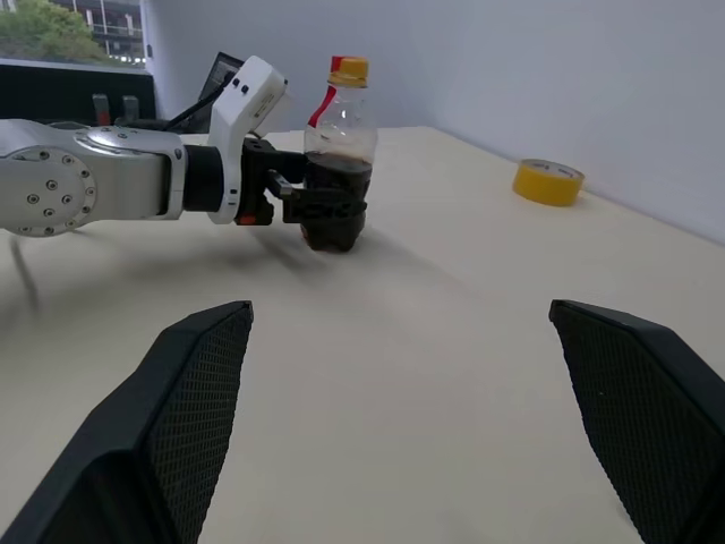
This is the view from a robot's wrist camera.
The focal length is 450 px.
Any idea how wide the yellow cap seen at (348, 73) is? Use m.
0.027
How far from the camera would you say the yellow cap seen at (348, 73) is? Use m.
0.345
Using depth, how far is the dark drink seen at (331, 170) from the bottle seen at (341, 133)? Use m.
0.030
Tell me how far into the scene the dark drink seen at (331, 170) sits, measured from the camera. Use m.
0.358
